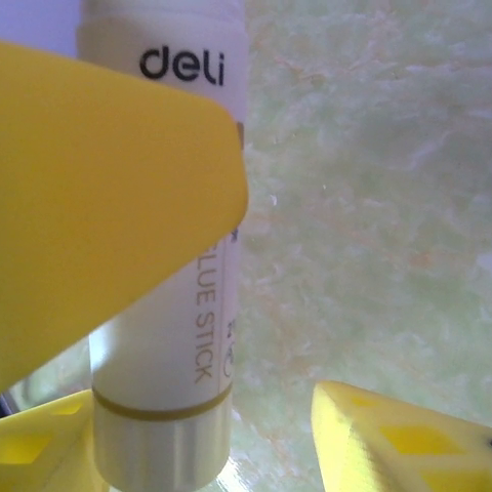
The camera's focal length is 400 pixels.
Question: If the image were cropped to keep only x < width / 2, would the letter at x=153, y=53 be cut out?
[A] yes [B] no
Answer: B

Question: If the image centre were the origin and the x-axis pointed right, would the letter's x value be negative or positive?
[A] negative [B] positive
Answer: A

